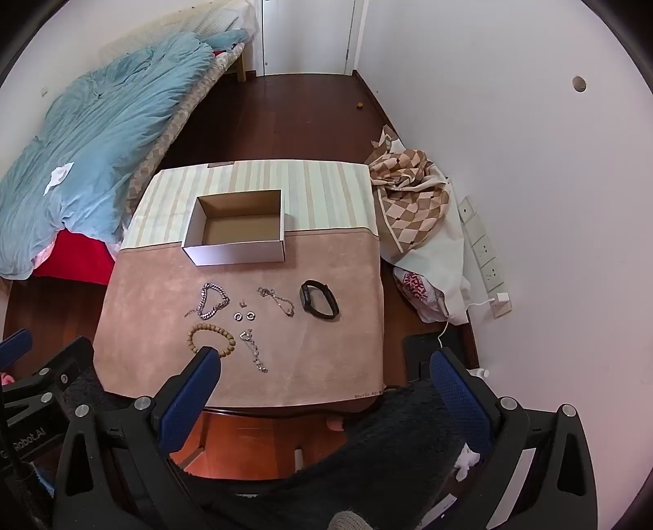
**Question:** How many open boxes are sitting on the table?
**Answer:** Just one.

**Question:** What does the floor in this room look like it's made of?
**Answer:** It looks like dark reddish-brown wood or a wood-look laminate.

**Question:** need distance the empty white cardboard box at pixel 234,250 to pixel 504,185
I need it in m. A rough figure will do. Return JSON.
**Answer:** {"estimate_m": 0.77}

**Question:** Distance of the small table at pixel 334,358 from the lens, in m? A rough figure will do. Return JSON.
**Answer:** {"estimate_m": 0.40}

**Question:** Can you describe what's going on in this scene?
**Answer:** A robot's or hand-held gripper's dark jaws with blue pads are in front of a small table in a bedroom. On the table are an open empty box and several pieces of jewelry, along with a black wristband. A bed with blue bedding stands to the left, and a pile of cloth sits by the wall on the right.

